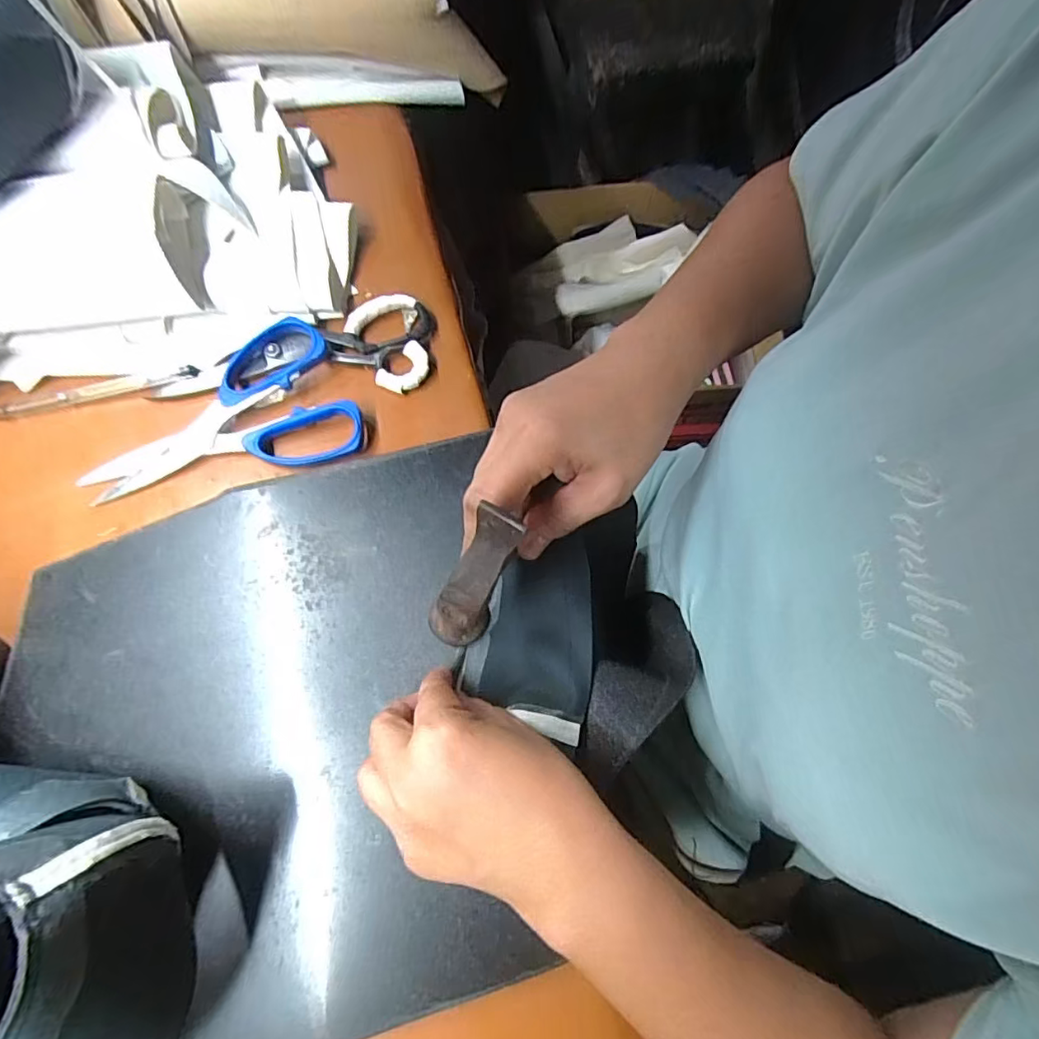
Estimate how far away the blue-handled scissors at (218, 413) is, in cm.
35.4
